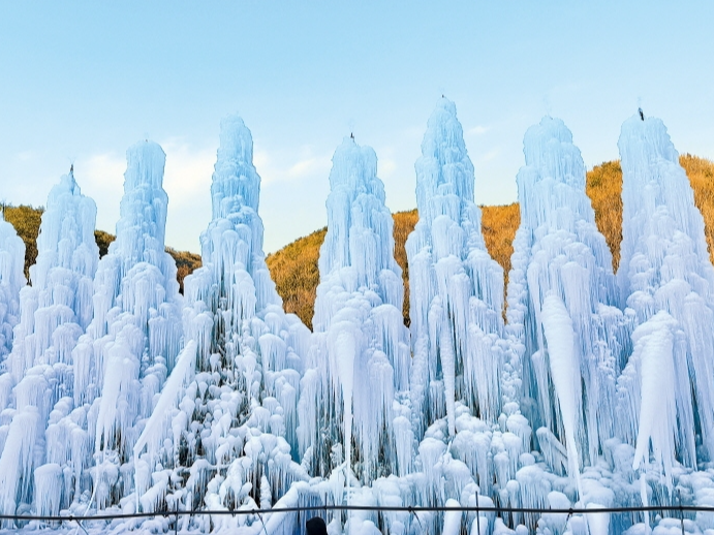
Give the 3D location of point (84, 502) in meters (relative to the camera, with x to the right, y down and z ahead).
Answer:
(-4.80, 4.14, 12.93)

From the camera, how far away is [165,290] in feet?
47.5

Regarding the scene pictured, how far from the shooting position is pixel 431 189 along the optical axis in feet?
44.3

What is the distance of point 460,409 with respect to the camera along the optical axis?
11.9 m

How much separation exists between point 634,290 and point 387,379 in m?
4.42

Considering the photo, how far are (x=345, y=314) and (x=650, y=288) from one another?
5.13 m

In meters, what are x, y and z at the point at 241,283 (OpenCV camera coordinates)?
(-2.16, 0.30, 13.61)

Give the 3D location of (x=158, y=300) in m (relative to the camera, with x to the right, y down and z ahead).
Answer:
(-3.85, 0.63, 14.15)

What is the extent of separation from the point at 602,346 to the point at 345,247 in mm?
4828

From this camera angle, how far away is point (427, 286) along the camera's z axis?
42.1 feet

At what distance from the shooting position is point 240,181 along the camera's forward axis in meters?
14.5

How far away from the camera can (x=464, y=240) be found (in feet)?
42.7

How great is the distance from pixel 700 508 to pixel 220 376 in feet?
27.3

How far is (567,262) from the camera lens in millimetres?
12107

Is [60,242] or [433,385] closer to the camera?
[433,385]

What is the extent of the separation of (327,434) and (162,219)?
19.1ft

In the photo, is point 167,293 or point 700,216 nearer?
point 700,216

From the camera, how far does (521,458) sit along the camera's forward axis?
1147cm

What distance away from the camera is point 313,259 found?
21.3 m

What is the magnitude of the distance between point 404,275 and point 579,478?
9.94 meters
